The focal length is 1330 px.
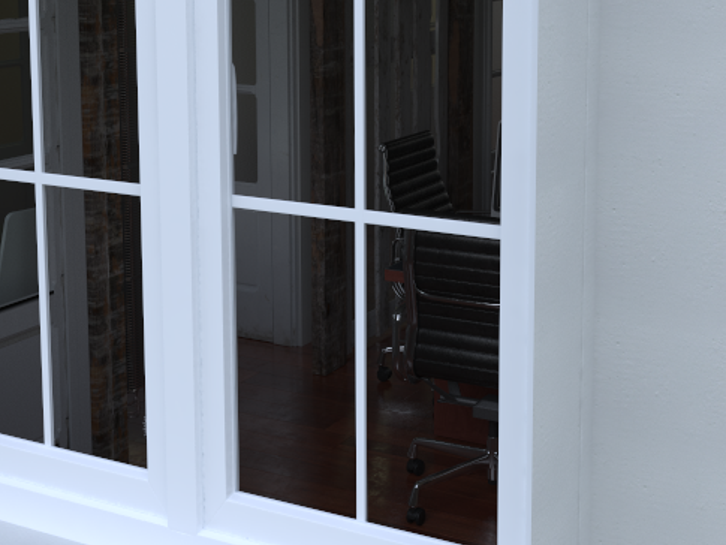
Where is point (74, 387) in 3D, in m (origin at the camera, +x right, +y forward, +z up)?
(-0.96, 4.52, -0.37)

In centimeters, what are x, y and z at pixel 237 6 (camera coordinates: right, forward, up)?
(-57, 591, 119)

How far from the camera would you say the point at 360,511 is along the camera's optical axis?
243 centimetres

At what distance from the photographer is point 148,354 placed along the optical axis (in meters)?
2.57

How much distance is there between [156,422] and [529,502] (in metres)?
0.77

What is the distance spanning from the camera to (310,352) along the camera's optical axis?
607cm

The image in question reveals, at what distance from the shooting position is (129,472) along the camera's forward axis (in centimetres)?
267

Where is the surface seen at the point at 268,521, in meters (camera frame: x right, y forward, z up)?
(-0.17, 2.51, -0.45)

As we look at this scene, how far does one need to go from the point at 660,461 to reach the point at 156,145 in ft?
3.45

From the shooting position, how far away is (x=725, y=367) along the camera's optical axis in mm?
2131

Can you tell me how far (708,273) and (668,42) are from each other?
372 mm

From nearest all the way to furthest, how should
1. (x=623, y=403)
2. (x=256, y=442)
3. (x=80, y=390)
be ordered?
(x=623, y=403), (x=80, y=390), (x=256, y=442)

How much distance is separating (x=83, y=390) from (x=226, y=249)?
2.27 meters

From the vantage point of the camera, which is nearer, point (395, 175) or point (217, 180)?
point (217, 180)

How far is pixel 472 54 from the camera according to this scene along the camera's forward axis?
6.64 meters

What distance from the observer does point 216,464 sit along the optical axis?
255 cm

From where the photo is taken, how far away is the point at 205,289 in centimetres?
247

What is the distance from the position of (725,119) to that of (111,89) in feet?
9.24

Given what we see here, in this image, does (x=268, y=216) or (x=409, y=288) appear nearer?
(x=409, y=288)

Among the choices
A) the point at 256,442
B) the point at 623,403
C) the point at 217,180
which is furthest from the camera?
the point at 256,442

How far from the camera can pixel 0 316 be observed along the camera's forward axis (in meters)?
4.19

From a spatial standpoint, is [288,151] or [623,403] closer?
[623,403]

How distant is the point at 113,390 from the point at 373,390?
128cm
